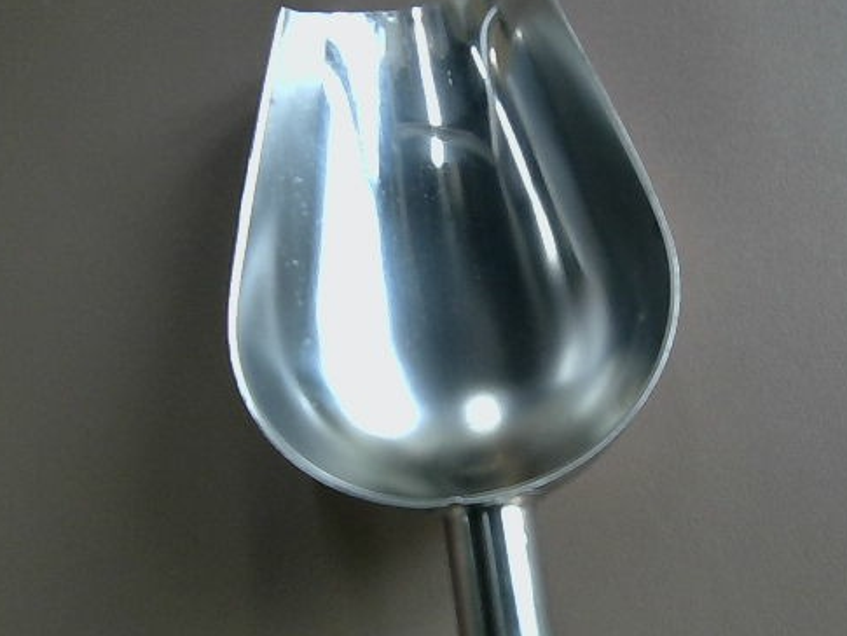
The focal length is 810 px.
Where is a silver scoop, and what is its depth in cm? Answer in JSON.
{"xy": [456, 296], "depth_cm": 19.2}
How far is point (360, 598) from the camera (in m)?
0.201
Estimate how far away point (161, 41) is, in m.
0.234
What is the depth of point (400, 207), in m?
0.200
